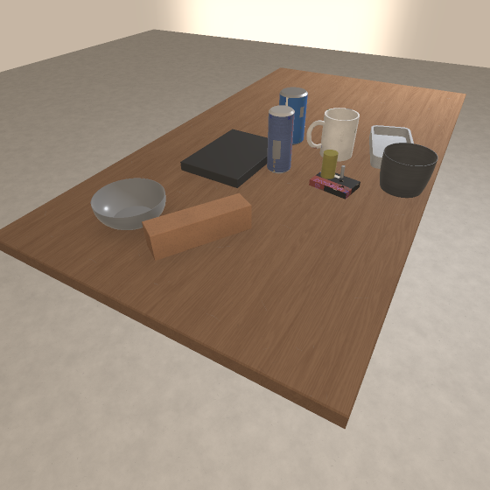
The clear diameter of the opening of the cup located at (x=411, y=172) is 3.9 inches.
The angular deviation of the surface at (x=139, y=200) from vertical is 52°.
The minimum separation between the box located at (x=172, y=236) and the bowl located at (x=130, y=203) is 0.9 inches.
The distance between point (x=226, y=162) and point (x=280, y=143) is 5.0 inches.
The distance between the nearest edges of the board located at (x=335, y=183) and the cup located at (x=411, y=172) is 1.6 inches.
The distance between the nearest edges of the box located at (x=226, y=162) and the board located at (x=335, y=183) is 4.8 inches.
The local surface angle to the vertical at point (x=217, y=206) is 90°.
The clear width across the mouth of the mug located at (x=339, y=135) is 2.7 inches.
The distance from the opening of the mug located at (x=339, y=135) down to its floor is 3.5 inches.
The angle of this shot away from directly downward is 50°.
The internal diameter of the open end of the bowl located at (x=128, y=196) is 5.0 inches.
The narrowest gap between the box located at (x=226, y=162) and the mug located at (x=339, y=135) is 2.4 inches.
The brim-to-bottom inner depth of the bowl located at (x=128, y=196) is 1.8 inches.
